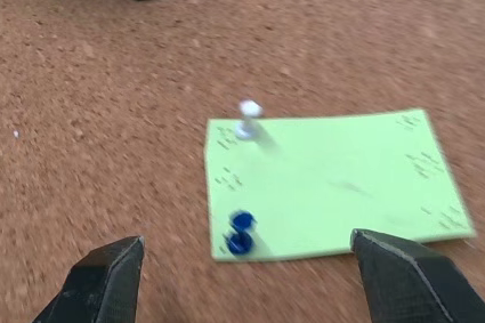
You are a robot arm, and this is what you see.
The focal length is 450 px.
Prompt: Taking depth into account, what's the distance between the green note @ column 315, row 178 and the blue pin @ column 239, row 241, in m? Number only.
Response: 0.035

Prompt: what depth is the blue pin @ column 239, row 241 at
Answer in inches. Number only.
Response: 5.1

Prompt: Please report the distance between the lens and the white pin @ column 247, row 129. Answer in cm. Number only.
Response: 14.8

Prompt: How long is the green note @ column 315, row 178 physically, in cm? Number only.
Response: 7.8

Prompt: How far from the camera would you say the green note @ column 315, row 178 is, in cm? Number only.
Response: 14.3

